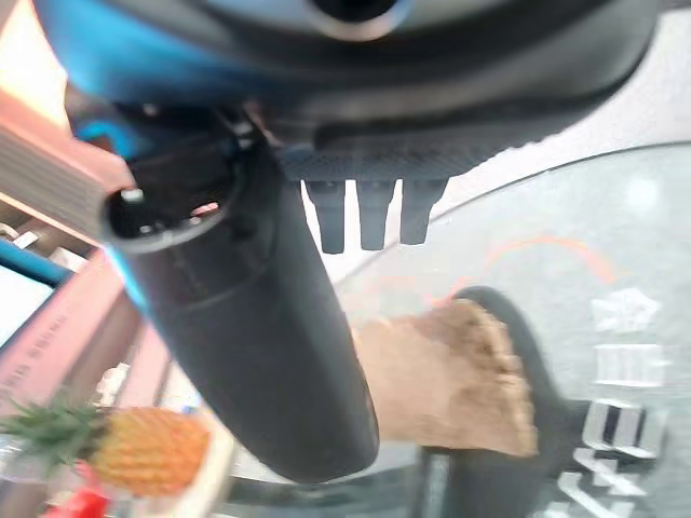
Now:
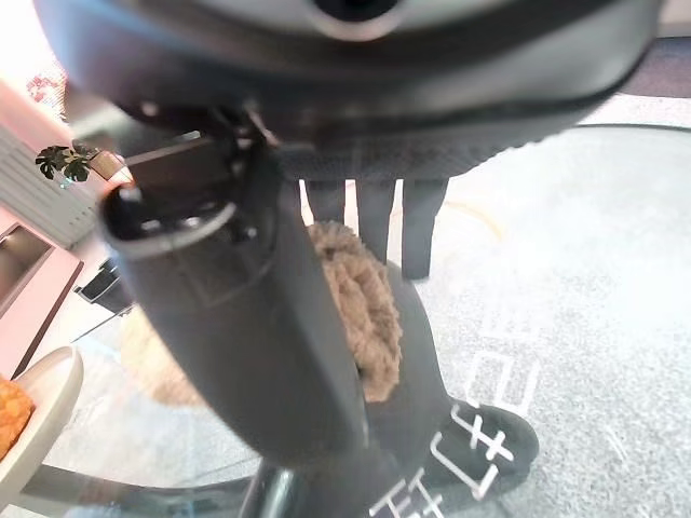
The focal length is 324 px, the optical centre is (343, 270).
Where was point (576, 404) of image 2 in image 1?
out of view
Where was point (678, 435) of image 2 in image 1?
out of view
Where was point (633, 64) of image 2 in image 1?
on the gripper
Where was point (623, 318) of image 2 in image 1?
out of view
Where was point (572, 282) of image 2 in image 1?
out of view
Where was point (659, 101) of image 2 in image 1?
out of view
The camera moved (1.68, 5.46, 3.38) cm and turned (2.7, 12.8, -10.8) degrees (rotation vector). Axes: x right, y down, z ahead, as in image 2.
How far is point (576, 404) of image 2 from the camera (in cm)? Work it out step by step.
Same point in image 1: out of view, so can't triangulate
Estimated depth ≈ 40.8 cm
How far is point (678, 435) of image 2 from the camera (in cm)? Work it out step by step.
Same point in image 1: out of view, so can't triangulate
Estimated depth ≈ 33.8 cm
